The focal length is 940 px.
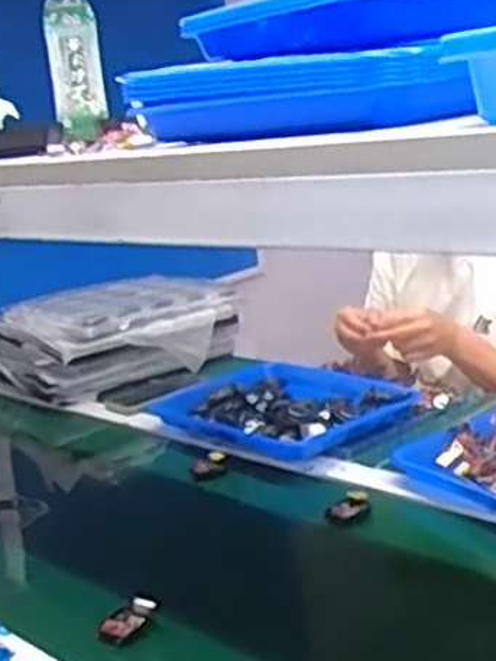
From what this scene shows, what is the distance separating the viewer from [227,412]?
126.6cm

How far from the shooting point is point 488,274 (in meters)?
1.315

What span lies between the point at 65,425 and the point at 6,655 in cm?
67.1

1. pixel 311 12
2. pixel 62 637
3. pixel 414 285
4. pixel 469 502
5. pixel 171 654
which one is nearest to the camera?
pixel 311 12

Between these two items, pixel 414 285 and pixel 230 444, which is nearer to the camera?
pixel 230 444

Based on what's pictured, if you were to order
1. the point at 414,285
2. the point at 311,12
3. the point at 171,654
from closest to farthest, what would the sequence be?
the point at 311,12 → the point at 171,654 → the point at 414,285

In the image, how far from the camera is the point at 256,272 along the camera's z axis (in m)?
2.586

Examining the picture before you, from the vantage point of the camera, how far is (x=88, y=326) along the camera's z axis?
4.801ft

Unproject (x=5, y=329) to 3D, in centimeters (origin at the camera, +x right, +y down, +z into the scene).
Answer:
(-40.2, -0.4, 158.8)

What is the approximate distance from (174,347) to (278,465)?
45.7 cm

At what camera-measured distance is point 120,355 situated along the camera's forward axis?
1490 millimetres

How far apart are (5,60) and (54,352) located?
46.5cm

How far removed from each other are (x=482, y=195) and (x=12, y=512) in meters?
0.963

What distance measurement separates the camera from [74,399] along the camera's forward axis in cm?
145.8

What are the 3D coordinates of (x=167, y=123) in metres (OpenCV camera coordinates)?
(-0.054, -0.137, 0.615)

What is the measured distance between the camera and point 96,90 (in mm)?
1121

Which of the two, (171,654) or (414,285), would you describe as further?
(414,285)

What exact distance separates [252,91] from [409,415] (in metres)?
0.692

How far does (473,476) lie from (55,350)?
70.8 cm

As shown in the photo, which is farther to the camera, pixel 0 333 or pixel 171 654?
pixel 0 333

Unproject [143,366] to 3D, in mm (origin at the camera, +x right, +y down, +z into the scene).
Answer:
(-164, 56, 1511)

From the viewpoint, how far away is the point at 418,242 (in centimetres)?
44.2

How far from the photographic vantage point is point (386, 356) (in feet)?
4.502
